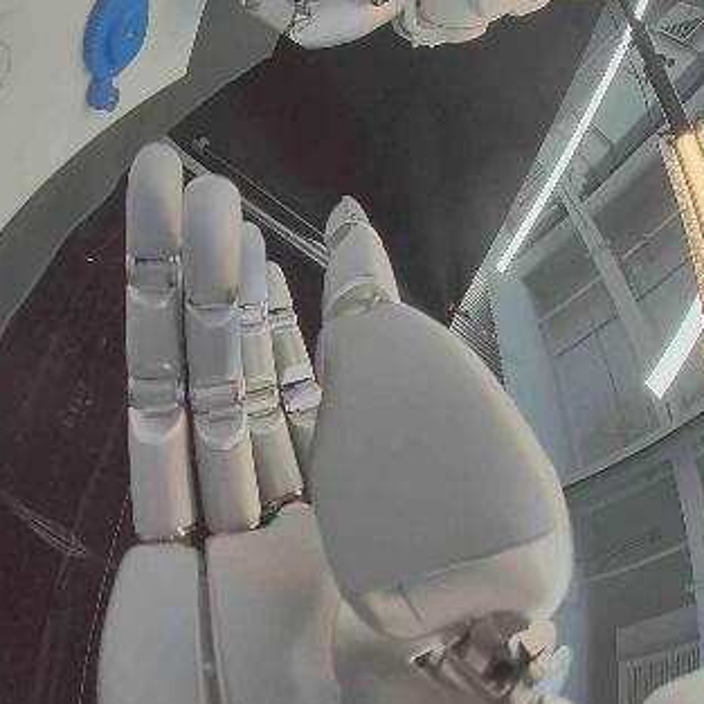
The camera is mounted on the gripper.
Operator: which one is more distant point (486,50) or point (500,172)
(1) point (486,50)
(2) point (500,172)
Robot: (2) point (500,172)
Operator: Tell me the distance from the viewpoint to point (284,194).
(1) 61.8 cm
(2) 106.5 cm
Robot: (2) 106.5 cm
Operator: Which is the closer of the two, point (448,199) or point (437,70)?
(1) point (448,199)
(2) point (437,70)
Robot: (2) point (437,70)
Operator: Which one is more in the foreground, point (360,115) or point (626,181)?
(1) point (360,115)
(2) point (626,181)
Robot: (1) point (360,115)
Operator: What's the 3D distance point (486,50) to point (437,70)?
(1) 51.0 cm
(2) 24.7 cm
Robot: (2) 24.7 cm
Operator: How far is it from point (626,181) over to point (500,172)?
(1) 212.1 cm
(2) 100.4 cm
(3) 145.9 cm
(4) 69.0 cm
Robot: (1) 212.1 cm
